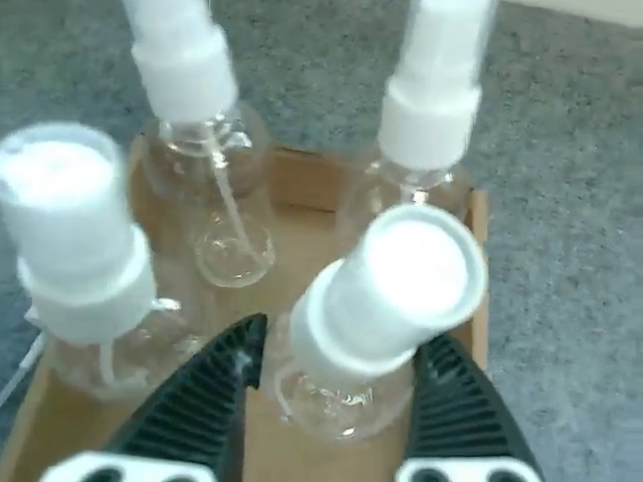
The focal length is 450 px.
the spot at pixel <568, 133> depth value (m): 0.27
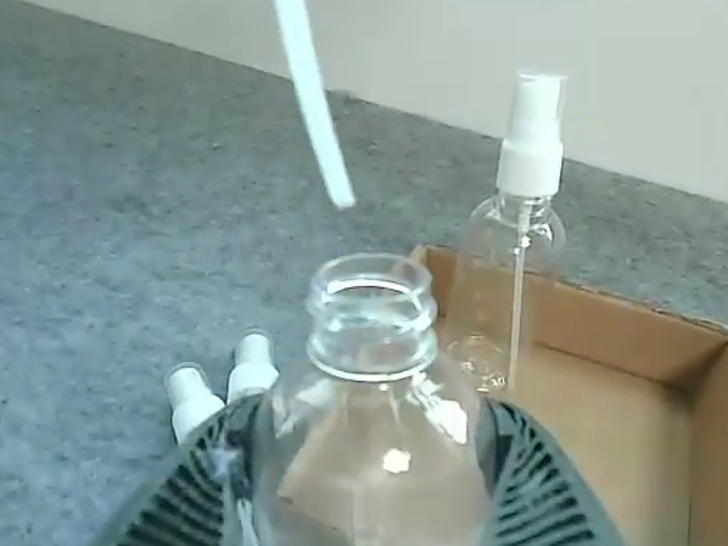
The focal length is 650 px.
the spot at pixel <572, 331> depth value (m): 0.31
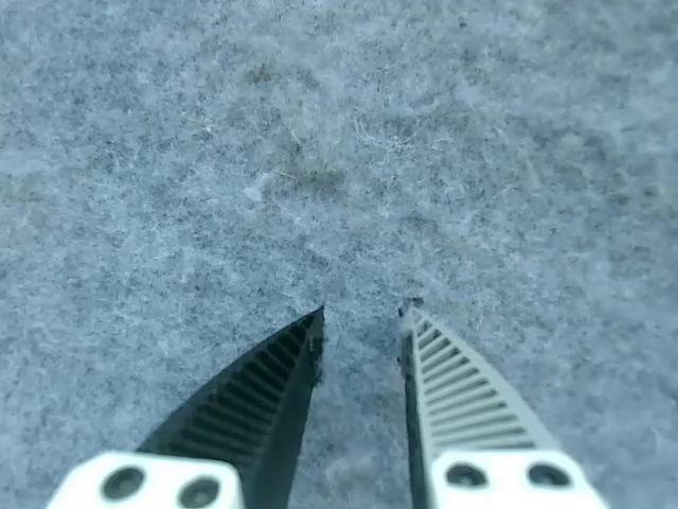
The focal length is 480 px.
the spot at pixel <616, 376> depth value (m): 0.12
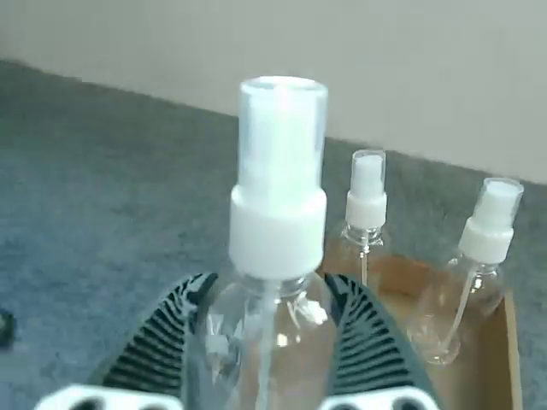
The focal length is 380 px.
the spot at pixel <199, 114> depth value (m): 0.51
